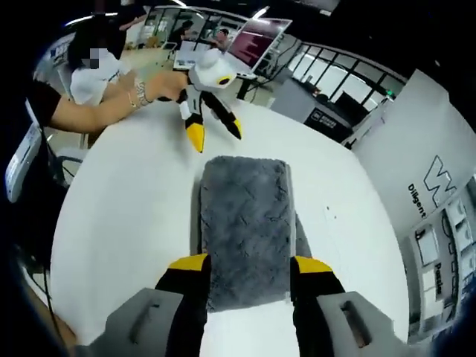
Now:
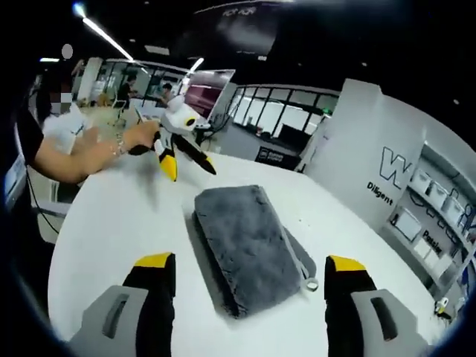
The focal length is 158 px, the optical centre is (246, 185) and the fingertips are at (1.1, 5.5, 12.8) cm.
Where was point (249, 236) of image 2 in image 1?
[249, 229]
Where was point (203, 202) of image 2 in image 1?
[212, 172]
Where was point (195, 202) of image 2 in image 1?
[205, 170]
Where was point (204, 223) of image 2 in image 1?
[204, 198]
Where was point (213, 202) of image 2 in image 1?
[223, 175]
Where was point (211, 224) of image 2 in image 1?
[211, 203]
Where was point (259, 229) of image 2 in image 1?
[264, 222]
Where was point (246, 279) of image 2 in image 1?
[226, 276]
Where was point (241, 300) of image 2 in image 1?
[215, 296]
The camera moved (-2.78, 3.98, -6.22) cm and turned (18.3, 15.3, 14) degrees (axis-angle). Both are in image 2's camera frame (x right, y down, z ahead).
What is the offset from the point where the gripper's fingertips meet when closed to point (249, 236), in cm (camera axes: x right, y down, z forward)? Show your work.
Same point in image 1: (249, 229)
Lens distortion: small
Without the rotation = (249, 229) rotated by (-18.3, -15.3, -14) degrees = (223, 296)
Shift in y = 296 - 236 = 60 px
Pixels from centre = 296 - 185 = 111 px
Depth = (focal length * move down - pixels from centre * move ahead) / shift = (158 * 3.98 - 111 * (-6.22)) / 60 = (628.84 - (-690.42)) / 60 = 1319.26 / 60 = 22.0 cm
Right of the camera ~ 0.4 cm
Down from the camera ~ 7.4 cm
Offset = (right, down, depth) - fingertips = (0.4, 7.4, 22.0) - (1.1, 5.5, 12.8) = (-0.7, 1.9, 9.2) cm
Between the fingers? no
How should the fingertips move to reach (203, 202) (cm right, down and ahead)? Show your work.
Same point in image 1: (212, 172)
Lens distortion: small
Without the rotation = (212, 172) rotated by (-18.3, -15.3, -14) degrees = (166, 240)
Shift in y = 240 - 202 = 38 px
Pixels from centre = 240 - 185 = 55 px
Depth = (focal length * move down - pixels from centre * move ahead) / shift = (158 * 3.98 - 55 * (-6.22)) / 38 = (628.84 - (-342.1)) / 38 = 970.94 / 38 = 25.6 cm
Right of the camera ~ -7.2 cm
Down from the camera ~ 2.9 cm
Offset = (right, down, depth) - fingertips = (-7.2, 2.9, 25.6) - (1.1, 5.5, 12.8) = (-8.3, -2.6, 12.8) cm
Between the fingers? no
